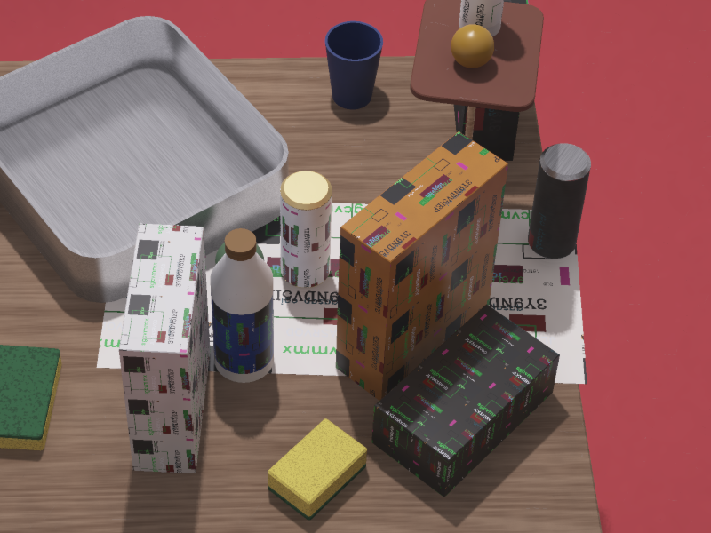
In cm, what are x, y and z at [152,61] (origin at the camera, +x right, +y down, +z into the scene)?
(-24.0, -24.2, 212.8)

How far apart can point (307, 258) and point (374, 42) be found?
318mm

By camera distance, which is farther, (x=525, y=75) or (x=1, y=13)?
(x=1, y=13)

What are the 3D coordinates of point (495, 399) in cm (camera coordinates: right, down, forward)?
(13.6, 12.9, 175.7)

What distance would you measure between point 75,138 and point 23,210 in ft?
0.51

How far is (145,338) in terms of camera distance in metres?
1.63

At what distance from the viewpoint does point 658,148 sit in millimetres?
3289

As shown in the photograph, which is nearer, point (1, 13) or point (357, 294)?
point (357, 294)

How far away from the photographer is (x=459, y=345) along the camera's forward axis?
1.80 meters

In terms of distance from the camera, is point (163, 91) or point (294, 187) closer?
point (294, 187)

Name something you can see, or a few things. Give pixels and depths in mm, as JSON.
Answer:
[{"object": "cup", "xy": [353, 62], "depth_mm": 2025}]

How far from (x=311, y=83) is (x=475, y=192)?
45.8 cm

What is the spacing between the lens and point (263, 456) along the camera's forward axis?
70.30 inches

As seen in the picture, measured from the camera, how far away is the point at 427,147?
2.06 metres

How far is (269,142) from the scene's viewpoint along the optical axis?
1.99 metres

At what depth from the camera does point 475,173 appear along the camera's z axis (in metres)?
1.73

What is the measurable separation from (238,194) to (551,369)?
15.07 inches

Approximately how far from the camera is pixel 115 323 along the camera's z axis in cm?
188.6
